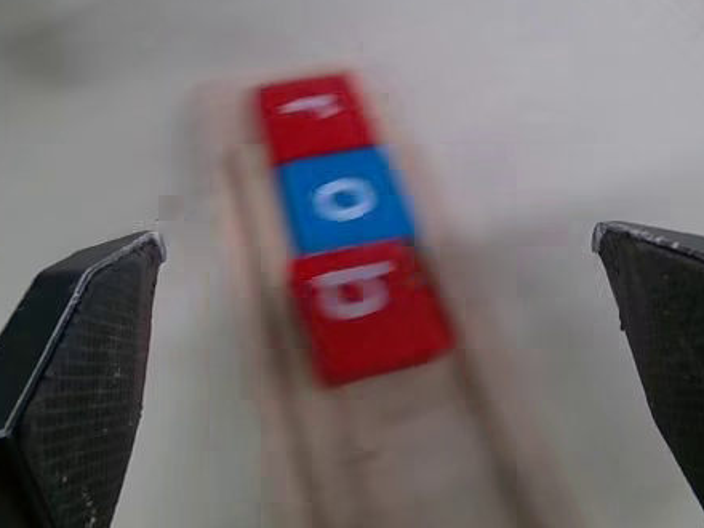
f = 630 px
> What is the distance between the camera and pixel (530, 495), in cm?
13.5
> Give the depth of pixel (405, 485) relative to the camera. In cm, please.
13.4
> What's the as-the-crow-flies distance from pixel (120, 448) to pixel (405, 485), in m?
0.071
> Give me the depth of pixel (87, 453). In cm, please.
6.9
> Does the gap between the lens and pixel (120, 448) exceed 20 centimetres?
No
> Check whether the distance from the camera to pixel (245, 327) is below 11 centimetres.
No
